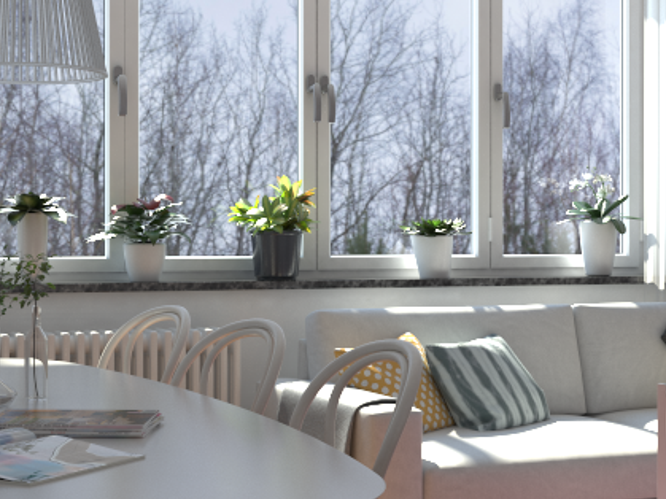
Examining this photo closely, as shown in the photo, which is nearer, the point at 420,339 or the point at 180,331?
the point at 180,331

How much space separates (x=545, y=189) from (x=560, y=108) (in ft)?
1.13

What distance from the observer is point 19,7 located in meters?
2.28

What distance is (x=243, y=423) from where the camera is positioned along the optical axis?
7.97 feet

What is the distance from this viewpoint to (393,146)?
557 cm

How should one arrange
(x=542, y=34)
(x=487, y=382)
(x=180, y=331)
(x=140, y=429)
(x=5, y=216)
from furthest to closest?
(x=542, y=34), (x=5, y=216), (x=487, y=382), (x=180, y=331), (x=140, y=429)

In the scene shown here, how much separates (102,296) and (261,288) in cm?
58

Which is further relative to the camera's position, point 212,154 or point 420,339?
point 212,154

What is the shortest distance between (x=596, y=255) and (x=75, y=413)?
3668 millimetres

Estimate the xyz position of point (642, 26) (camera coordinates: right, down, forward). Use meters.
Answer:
(1.31, -0.95, 6.00)

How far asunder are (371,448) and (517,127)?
216cm

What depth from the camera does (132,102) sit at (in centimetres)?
510

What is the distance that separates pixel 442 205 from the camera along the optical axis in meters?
5.66

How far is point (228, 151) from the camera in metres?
5.29

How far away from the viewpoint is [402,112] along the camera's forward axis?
5.58 metres

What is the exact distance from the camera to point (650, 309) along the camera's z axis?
5359 millimetres

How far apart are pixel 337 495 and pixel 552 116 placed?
14.0ft

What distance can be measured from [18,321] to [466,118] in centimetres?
202

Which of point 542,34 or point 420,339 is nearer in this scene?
point 420,339

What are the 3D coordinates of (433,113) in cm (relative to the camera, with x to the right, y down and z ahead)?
(40, -54, 564)

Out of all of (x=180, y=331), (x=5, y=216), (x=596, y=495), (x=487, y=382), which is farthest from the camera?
(x=5, y=216)

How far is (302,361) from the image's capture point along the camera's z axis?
194 inches

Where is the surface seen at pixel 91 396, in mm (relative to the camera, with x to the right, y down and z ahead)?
(-487, 296, 2832)
